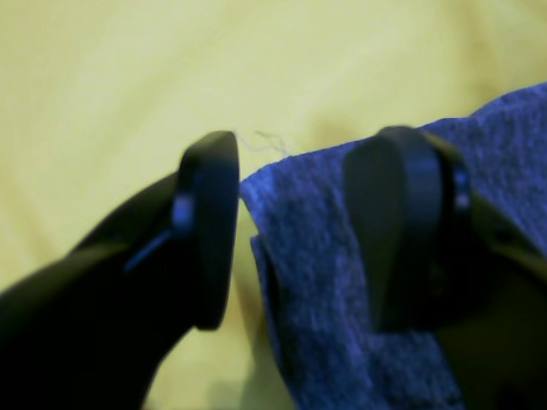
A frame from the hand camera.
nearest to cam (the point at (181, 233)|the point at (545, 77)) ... The point at (181, 233).
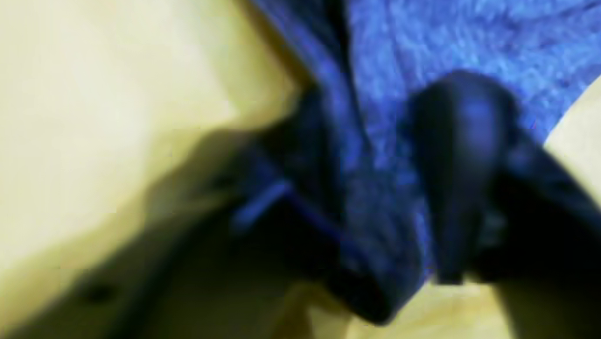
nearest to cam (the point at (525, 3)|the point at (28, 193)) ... The point at (28, 193).
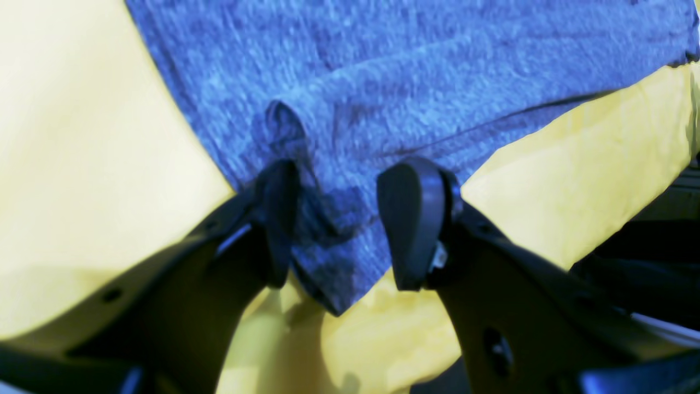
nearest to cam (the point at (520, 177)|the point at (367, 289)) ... The point at (367, 289).
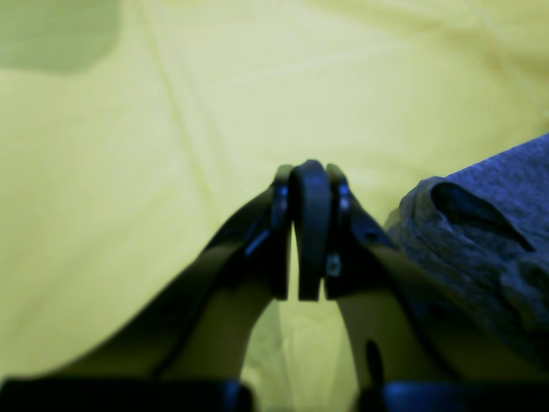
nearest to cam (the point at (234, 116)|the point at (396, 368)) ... The point at (396, 368).
